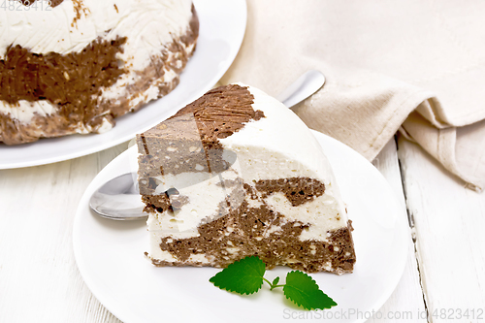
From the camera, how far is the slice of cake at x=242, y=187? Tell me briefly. 0.331 m, roughly.
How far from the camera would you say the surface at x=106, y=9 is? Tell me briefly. About 0.378 m from the camera.
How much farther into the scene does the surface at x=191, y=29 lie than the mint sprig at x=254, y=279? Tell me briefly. 0.113 m.
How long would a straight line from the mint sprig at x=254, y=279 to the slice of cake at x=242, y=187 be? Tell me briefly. That's roughly 0.040 m.
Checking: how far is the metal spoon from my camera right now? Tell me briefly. The metal spoon sits about 0.367 m away.
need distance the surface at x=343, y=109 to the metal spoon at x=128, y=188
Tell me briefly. I'd say 0.125 m.
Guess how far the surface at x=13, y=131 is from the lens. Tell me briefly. Depth: 0.389 m.
